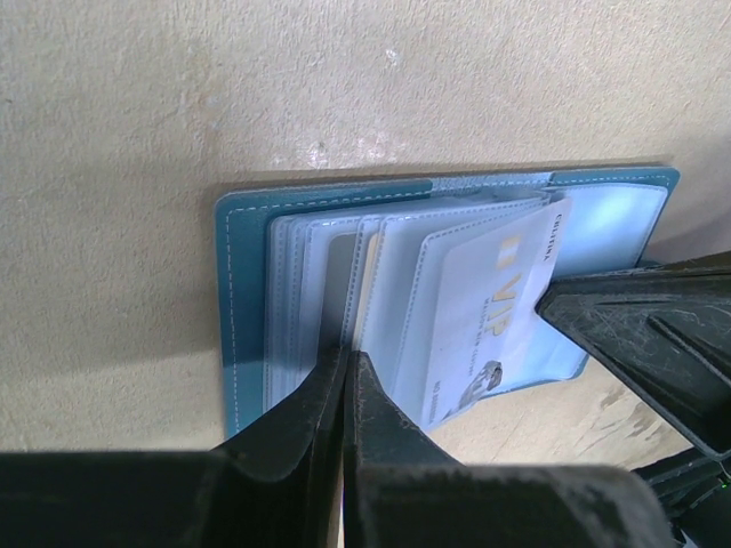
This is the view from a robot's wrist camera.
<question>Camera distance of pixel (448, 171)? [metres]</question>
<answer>0.141</answer>
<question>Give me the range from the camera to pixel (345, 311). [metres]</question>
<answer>0.140</answer>
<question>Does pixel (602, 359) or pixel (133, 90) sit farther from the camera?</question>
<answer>pixel (602, 359)</answer>
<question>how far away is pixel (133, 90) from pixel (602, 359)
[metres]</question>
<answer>0.167</answer>
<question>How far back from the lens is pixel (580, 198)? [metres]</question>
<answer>0.159</answer>
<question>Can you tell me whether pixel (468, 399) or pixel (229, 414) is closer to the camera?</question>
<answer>pixel (229, 414)</answer>
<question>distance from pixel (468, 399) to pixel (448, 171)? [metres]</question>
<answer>0.092</answer>
